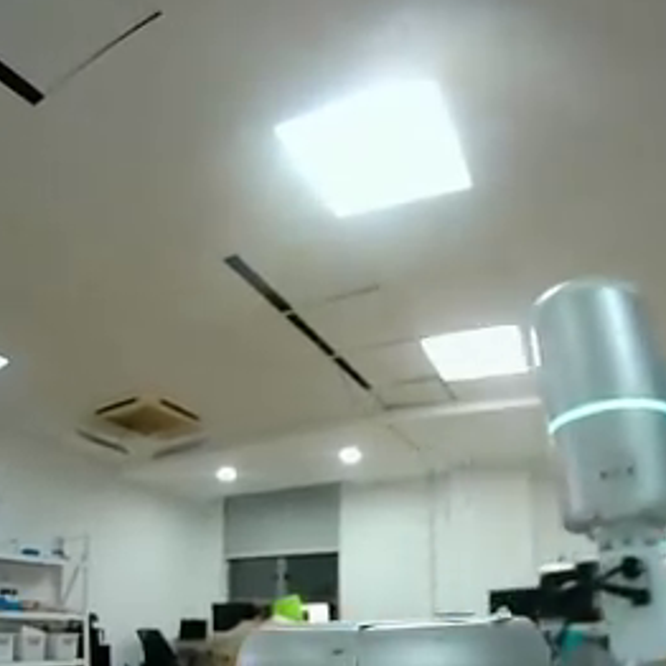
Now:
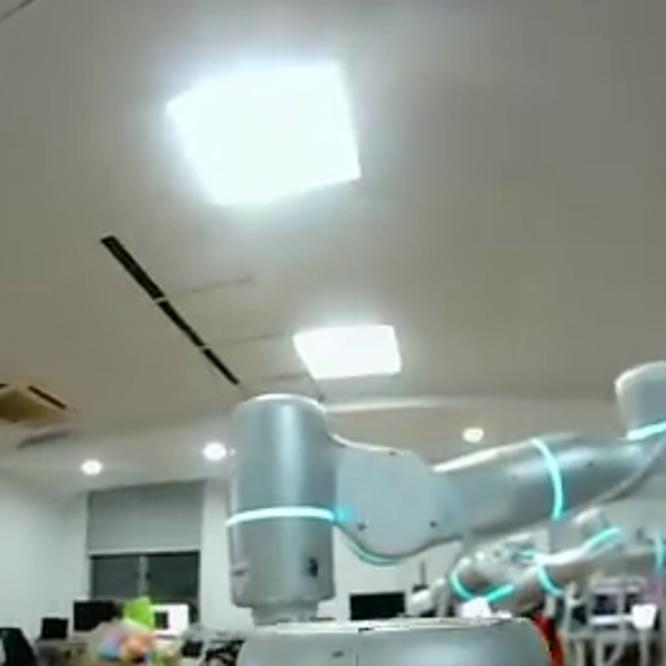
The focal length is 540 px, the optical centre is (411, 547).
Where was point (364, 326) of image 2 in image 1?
[490, 328]
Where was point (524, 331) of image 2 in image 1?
hidden
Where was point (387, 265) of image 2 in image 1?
[508, 267]
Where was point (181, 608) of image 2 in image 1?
[321, 607]
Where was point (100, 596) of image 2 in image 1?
[239, 597]
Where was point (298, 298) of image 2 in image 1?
[424, 304]
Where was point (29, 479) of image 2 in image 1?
[165, 488]
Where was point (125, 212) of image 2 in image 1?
[244, 232]
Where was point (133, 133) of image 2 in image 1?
[244, 158]
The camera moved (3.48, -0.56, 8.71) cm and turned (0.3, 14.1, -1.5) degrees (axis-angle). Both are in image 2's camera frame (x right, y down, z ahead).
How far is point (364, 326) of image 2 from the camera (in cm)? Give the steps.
Same point in image 1: (490, 328)
Lens distortion: too large to triangulate
Estimated depth ≈ 294.7 cm
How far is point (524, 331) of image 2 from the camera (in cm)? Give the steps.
Same point in image 1: hidden, so can't triangulate
Estimated depth ≈ 304.5 cm
